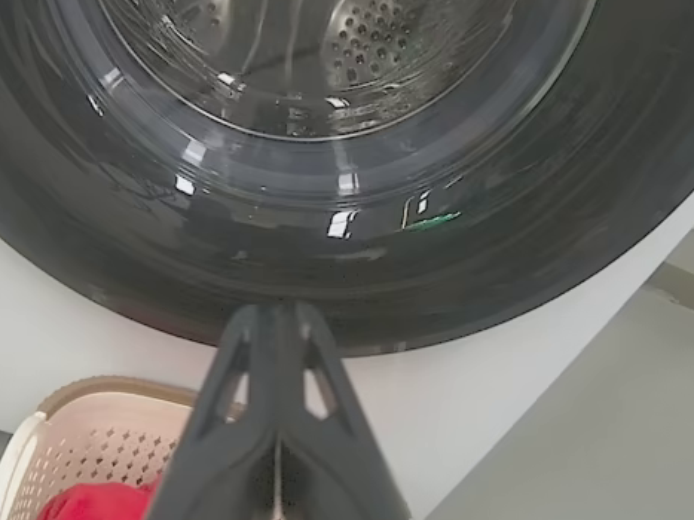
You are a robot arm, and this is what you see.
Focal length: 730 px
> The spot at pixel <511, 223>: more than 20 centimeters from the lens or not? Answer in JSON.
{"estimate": true}
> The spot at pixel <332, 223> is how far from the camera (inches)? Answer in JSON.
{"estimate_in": 18.8}
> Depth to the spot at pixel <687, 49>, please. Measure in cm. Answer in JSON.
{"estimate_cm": 40.1}
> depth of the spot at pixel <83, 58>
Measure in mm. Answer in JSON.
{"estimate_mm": 426}
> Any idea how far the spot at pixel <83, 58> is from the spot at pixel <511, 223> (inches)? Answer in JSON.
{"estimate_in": 11.0}
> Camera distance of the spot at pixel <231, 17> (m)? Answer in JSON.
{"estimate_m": 0.452}
